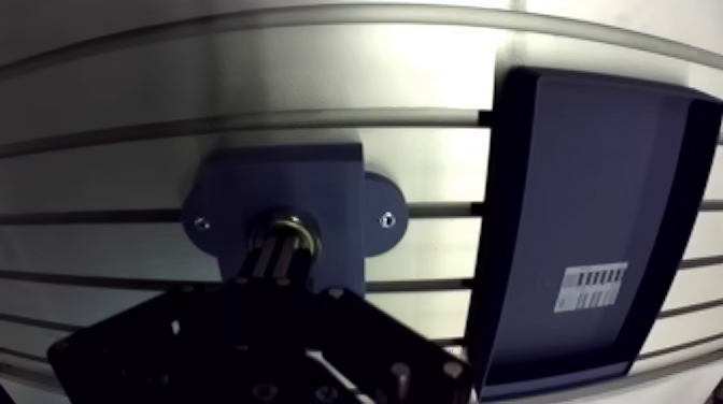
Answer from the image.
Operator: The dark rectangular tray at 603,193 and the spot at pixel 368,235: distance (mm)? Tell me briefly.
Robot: About 135 mm, straight-line.
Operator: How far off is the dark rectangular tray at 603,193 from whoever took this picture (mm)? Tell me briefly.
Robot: 203 mm.
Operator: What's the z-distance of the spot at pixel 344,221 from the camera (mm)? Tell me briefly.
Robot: Roughly 189 mm from the viewpoint.
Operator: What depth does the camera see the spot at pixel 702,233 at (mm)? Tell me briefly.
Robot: Approximately 224 mm.
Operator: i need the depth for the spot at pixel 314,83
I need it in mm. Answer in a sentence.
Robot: It's about 182 mm away.
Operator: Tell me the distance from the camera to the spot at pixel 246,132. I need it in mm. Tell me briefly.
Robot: About 194 mm from the camera.
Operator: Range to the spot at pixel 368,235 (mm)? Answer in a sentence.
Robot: Its depth is about 209 mm.
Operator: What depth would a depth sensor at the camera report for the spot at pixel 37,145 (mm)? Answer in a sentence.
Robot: The depth is 197 mm.
